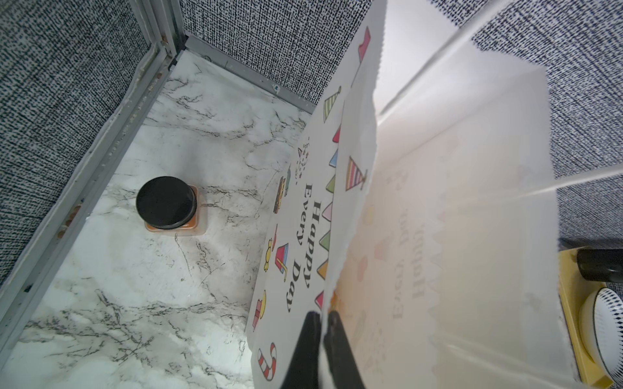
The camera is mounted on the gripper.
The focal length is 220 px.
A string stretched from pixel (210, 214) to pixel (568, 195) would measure 27.0 inches.
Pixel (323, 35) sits 12.2 inches from the camera.
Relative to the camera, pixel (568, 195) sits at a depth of 17.8 inches.
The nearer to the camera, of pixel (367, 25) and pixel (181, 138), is pixel (367, 25).
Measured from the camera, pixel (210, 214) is 11.5 inches away.
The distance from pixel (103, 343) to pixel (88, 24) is 13.1 inches.
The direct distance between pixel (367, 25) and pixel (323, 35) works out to 10.8 inches.
